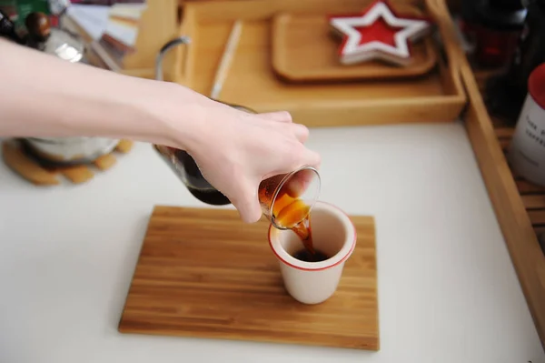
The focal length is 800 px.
Quick check: width of the white cup at column 322, row 241?
Options: 5.2in | 3.7in
3.7in
Tell me the distance from the viewpoint to the white cup at column 322, row 241.
Options: 30.7in | 7.7in | 15.3in
30.7in
Whats the length of the wooden tray at column 242, row 285
Options: 9.4in | 3.8in | 2.4in | 6.0in
9.4in
Please report the distance between the lens and the wooden tray at column 242, row 285.
Options: 7.7in | 12.3in | 19.5in | 31.1in
31.1in
